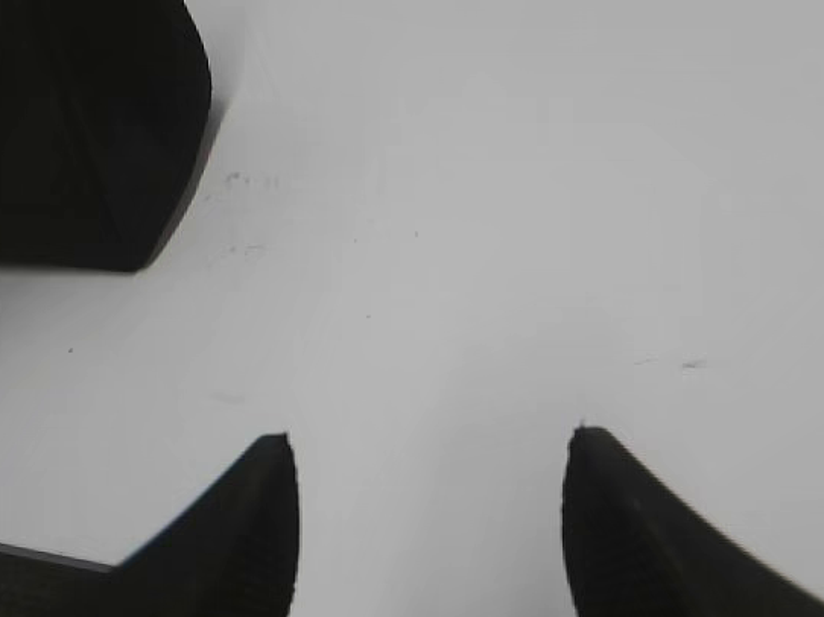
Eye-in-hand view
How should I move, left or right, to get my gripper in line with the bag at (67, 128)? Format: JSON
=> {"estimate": "left"}
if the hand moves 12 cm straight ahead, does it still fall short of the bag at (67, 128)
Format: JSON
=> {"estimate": true}
